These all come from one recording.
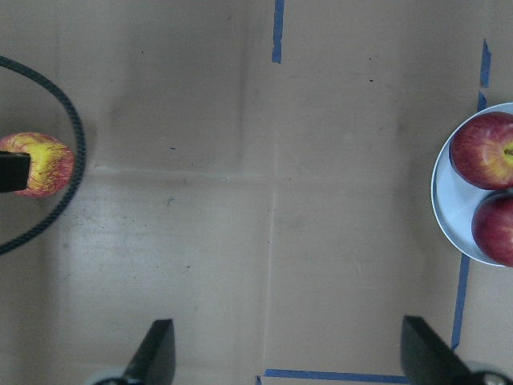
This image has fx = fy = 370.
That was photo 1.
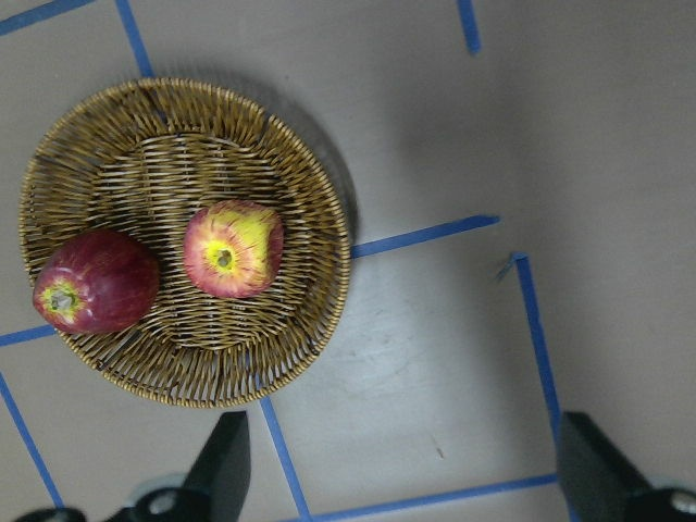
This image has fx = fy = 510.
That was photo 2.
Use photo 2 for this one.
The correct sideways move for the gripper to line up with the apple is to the left.
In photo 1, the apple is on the right.
